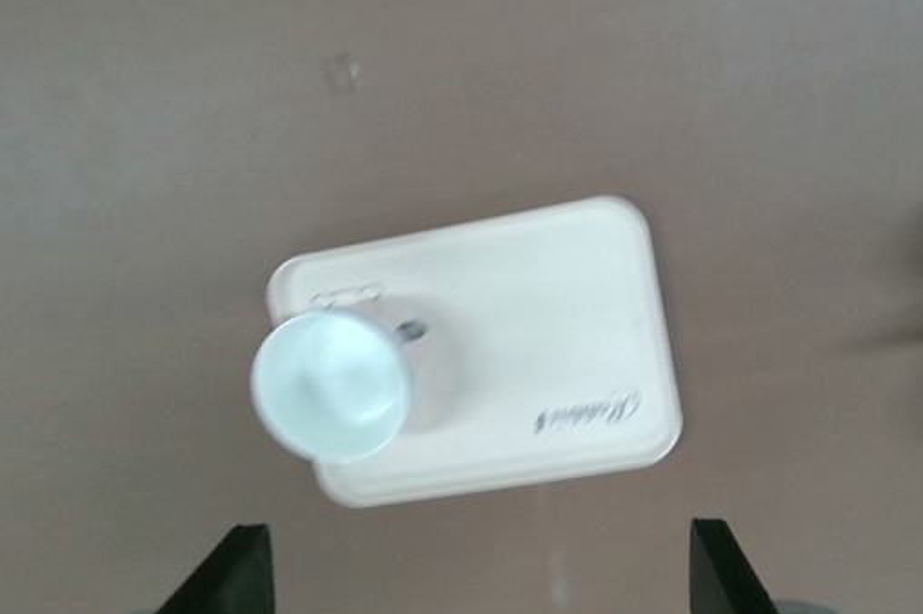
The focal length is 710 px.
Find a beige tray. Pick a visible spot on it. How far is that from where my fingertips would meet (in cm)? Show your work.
Where the fingertips would meet: at (484, 533), depth ≈ 16.4 cm
Beige tray: at (560, 315), depth ≈ 55.8 cm
Ahead = object depth - fingertip depth = 55.8 - 16.4 = 39.4 cm
Right of the fingertips ≈ 3.5 cm
Down from the fingertips ≈ -2.5 cm
Total distance = √(ahead² + right² + down²) = √(39.4² + 3.5² + (-2.5)²) = 39.6 cm
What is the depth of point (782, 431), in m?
0.564
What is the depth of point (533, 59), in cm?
52.1
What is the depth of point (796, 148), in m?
0.518
